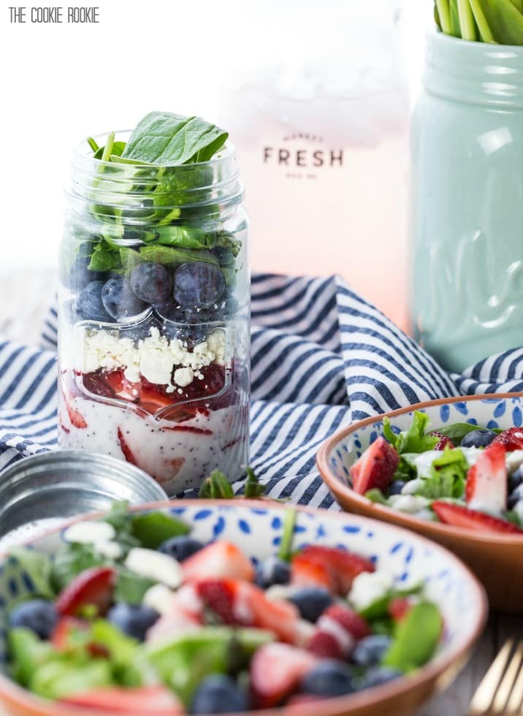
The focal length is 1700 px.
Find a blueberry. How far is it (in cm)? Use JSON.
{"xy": [329, 679], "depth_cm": 57.0}
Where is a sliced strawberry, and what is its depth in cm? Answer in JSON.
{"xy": [250, 607], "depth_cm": 60.4}
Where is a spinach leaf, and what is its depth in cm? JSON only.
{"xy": [174, 139], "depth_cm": 76.5}
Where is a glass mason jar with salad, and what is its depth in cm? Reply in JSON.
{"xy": [158, 302], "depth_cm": 75.2}
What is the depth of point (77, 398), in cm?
78.2
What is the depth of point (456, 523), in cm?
67.4
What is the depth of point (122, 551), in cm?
64.7
